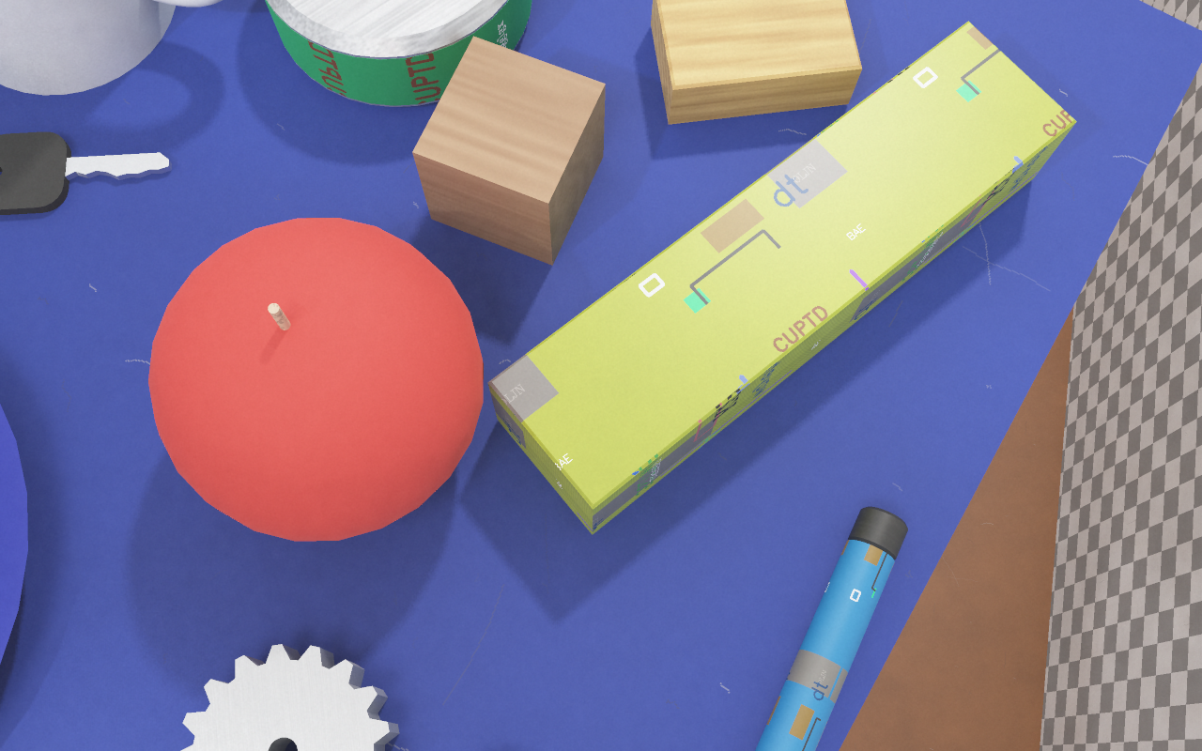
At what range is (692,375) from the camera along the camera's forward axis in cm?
30.2

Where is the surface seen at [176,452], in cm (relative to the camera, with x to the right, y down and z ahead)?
(-10.1, 1.8, 27.3)

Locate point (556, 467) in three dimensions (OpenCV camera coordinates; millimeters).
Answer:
(-12, 24, 296)

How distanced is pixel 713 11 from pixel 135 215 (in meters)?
0.190

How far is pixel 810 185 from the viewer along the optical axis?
32.1 cm

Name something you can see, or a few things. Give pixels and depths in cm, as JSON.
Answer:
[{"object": "box", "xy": [775, 275], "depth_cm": 31.2}]

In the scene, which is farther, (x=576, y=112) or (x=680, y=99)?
(x=680, y=99)

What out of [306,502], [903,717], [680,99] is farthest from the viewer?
[903,717]

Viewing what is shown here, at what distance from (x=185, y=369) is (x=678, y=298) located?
127 mm

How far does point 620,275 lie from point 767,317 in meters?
0.060

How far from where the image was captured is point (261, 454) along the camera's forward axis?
10.25 inches

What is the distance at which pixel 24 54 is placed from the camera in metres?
0.347

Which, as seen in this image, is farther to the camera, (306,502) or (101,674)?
(101,674)

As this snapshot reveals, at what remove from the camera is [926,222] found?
1.041ft

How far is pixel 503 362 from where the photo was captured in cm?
34.0

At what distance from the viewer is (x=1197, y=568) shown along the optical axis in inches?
30.49

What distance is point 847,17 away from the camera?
35.5cm

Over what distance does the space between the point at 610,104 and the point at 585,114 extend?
51mm
